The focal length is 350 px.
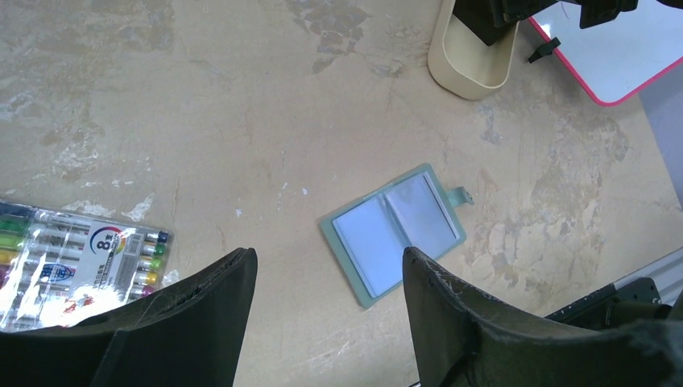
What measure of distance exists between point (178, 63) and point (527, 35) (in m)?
0.498

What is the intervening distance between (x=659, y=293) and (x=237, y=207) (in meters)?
0.602

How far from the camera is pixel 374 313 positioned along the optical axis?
1.209 feet

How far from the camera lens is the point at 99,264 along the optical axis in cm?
28.4

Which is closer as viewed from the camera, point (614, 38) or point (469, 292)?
point (469, 292)

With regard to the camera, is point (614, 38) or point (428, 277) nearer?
point (428, 277)

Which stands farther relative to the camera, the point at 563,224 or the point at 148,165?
the point at 563,224

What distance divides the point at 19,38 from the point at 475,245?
0.509 m

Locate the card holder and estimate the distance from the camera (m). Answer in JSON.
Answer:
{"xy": [393, 234], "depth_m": 0.385}

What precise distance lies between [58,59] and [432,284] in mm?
391

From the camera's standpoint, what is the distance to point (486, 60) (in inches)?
19.12

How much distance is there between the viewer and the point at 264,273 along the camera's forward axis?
1.115 ft

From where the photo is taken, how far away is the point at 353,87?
0.411 m

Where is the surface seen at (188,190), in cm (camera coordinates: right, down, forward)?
(-15.1, -0.6, 33.1)

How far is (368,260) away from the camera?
1.215 ft

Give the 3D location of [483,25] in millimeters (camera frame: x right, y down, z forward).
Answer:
(188, -235, 472)

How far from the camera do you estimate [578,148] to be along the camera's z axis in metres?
0.521

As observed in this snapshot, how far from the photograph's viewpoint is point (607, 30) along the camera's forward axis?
0.470 m
